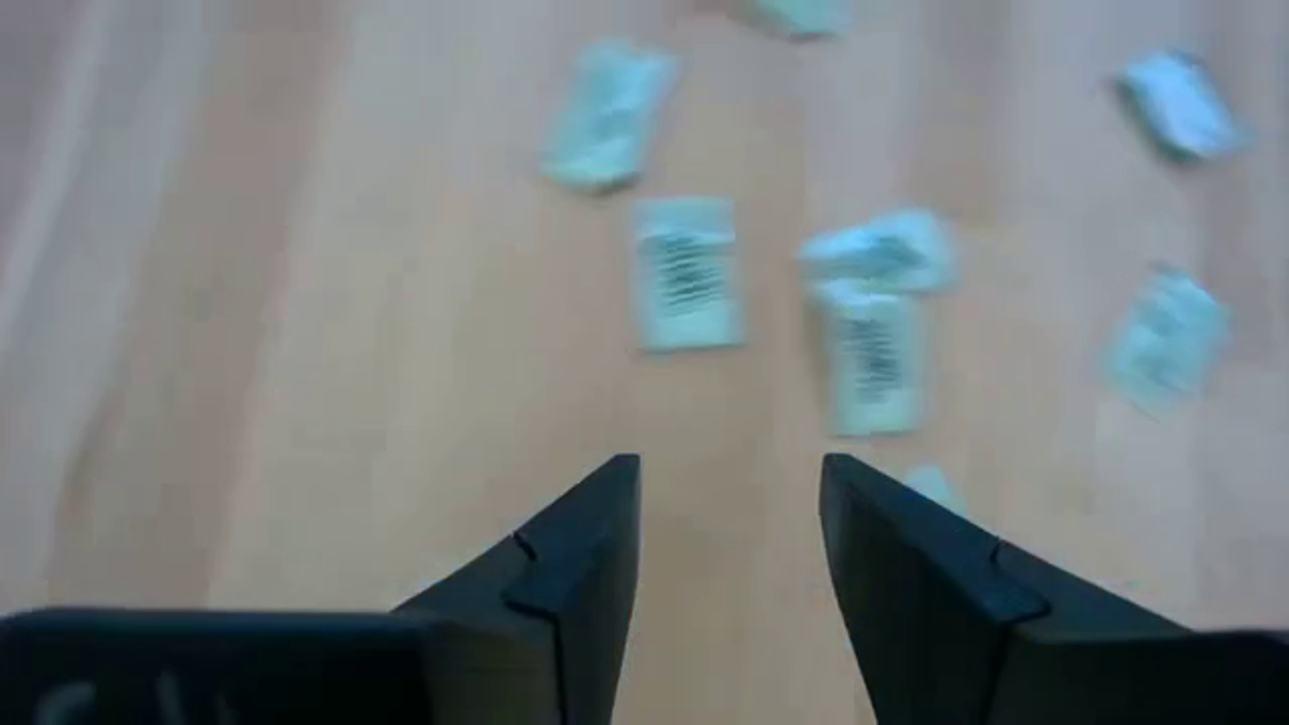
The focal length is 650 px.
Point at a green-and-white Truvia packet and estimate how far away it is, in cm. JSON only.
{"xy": [597, 150], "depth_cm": 26.0}
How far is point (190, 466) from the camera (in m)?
0.23
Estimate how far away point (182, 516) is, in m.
0.22
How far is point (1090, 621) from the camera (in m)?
0.06
